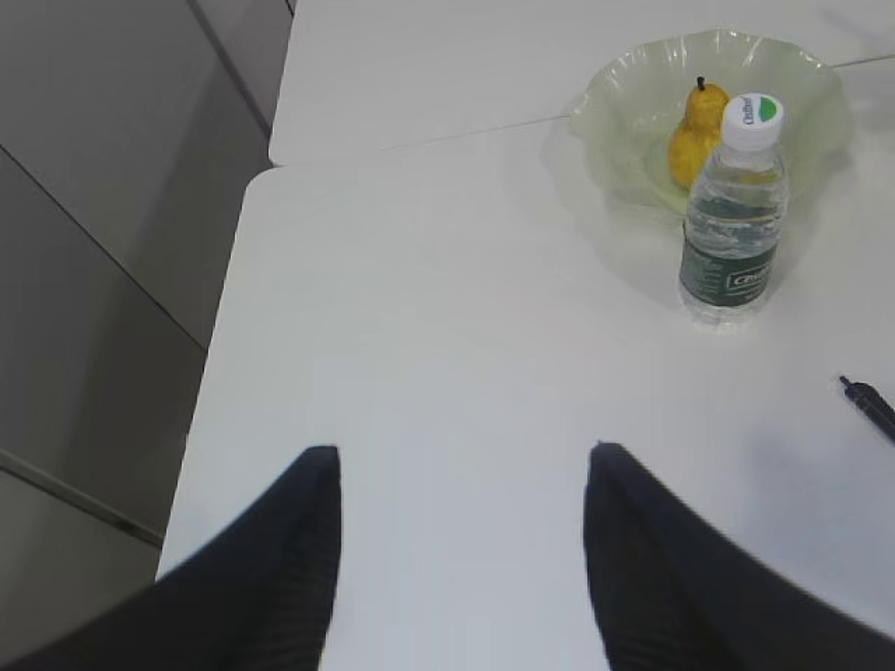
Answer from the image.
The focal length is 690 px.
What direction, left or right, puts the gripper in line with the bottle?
right
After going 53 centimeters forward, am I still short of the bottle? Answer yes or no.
No
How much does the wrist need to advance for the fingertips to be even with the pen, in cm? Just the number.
30.2
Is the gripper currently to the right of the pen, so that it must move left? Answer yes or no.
No
